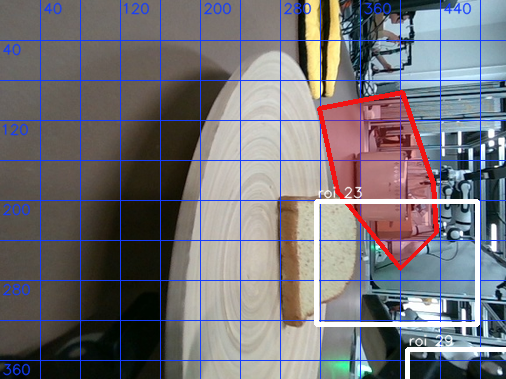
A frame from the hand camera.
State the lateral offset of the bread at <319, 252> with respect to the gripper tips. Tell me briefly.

For the bread at <319, 252>: 4.6 centimetres to the right.

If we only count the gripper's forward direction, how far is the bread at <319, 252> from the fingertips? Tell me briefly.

Around 16.9 centimetres forward.

